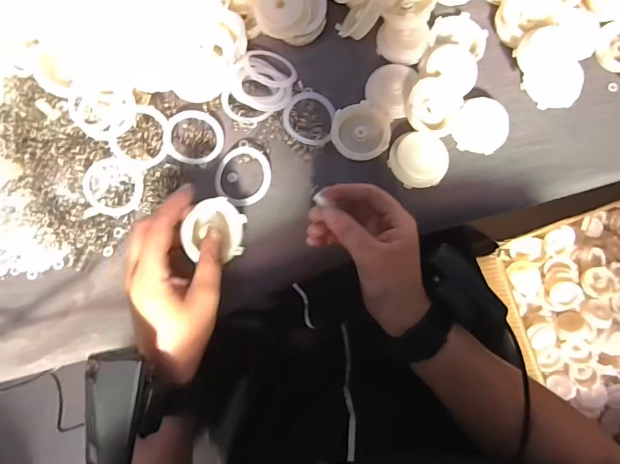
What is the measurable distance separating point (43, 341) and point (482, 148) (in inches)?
17.12

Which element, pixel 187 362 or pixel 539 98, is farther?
pixel 539 98

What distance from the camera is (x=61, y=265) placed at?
0.391 metres

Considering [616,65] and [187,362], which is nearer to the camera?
[187,362]

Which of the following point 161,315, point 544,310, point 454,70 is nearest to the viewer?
point 161,315

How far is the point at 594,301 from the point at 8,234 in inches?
35.73

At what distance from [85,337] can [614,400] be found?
870 millimetres

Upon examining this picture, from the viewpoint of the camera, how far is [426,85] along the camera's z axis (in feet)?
1.171

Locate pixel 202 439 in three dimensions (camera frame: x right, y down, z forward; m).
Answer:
(-0.111, 0.216, 0.460)

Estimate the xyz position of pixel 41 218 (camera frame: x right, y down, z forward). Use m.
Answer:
(-0.240, -0.015, 0.381)

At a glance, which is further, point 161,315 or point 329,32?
point 329,32

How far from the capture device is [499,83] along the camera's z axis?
15.03 inches

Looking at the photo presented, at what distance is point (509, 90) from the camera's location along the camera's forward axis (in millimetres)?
379

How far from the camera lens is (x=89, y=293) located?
38.7 cm

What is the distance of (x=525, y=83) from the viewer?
0.371 m

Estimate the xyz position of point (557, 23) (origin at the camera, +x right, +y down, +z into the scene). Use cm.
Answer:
(23.8, -20.1, 35.6)

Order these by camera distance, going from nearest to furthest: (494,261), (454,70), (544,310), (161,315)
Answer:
(161,315) < (454,70) < (494,261) < (544,310)

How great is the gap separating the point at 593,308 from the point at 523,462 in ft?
1.894

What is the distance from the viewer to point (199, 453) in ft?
1.492

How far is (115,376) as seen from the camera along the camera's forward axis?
26.7 centimetres

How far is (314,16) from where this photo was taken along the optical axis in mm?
374

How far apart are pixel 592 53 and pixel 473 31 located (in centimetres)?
12.1

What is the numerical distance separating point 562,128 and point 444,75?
0.422ft
